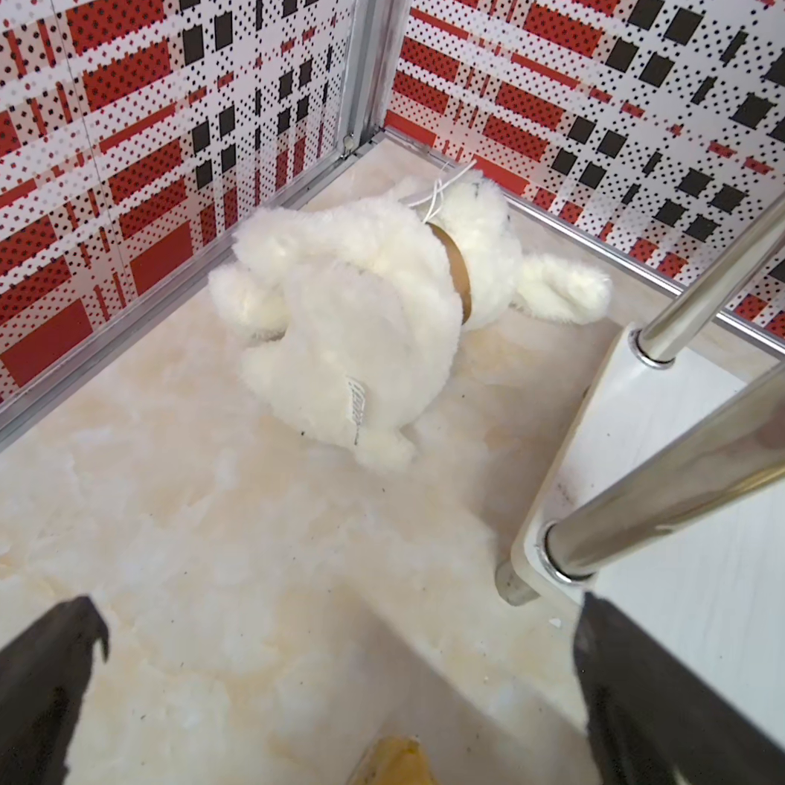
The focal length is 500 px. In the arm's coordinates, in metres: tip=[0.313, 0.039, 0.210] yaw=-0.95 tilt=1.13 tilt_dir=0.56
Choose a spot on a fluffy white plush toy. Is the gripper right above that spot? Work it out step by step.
Fluffy white plush toy: at (357, 286)
Going straight down, the gripper lands at: (270, 704)
Error right in the image ≈ 0.028 m
Error up in the image ≈ 0.167 m
Image right, in the arm's axes = (cos(yaw), sin(yaw)) = (cos(-0.95), sin(-0.95)) = (0.582, -0.813)
Image up, in the arm's axes = (-sin(yaw), cos(yaw)) = (0.813, 0.582)
Move = error right × image right + error up × image up = 0.028 × (0.582, -0.813) + 0.167 × (0.813, 0.582) = (0.152, 0.074) m
Goal = tip + move = (0.313, 0.039) + (0.152, 0.074) = (0.465, 0.113) m
Length of the move = √(0.152² + 0.074²) = 0.169 m
Lined up (within 0.02 m)? 0.169 ≥ 0.02, so no
